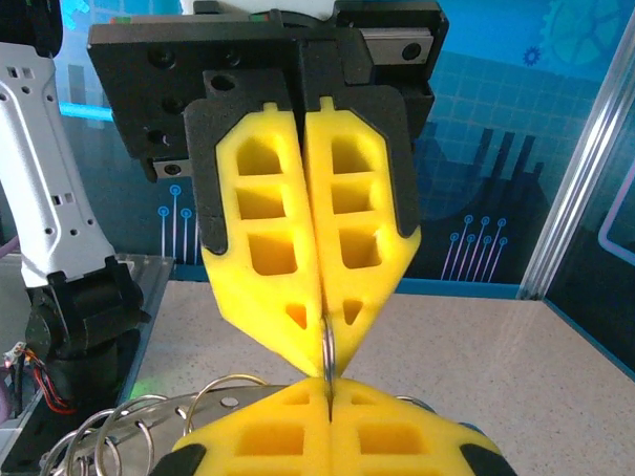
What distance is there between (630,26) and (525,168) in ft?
0.891

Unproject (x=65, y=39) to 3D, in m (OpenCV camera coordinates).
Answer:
(-0.348, -0.275, 0.576)

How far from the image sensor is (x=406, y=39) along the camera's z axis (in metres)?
0.126

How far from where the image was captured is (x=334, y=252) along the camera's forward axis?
0.309 ft

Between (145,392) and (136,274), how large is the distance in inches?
10.22

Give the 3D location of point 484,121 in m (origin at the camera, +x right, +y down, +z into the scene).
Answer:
(0.292, -0.205, 0.715)

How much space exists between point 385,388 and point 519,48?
58.2 cm

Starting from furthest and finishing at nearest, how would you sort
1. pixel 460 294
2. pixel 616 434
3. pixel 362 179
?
1. pixel 460 294
2. pixel 616 434
3. pixel 362 179

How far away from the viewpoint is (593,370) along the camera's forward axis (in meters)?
0.612

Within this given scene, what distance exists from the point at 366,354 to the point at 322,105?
0.506 metres

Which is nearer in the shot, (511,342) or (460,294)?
(511,342)

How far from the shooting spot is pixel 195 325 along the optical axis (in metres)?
0.565

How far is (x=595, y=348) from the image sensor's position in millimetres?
670

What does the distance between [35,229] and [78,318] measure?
0.082 metres

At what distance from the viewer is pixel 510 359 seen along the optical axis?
0.607 m

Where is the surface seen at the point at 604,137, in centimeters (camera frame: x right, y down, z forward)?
(51.7, -18.1, 72.9)

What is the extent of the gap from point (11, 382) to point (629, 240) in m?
0.903

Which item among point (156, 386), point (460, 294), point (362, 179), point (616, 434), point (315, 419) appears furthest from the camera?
point (460, 294)

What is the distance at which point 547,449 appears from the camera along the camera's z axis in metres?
0.457

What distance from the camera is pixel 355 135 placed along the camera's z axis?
0.334 ft

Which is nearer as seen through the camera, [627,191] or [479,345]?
[479,345]

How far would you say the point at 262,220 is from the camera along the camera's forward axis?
3.67 inches

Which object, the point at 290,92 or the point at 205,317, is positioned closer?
the point at 290,92
